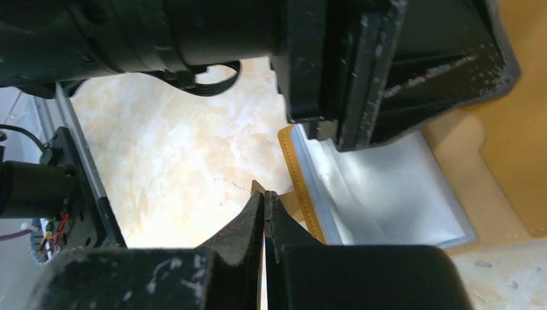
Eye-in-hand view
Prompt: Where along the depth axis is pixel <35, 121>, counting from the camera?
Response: 45.3 centimetres

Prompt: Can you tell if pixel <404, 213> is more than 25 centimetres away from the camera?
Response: nope

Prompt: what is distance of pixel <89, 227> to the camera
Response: 29.8 centimetres

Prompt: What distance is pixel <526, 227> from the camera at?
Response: 12.6 centimetres

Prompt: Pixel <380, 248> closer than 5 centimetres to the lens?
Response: yep

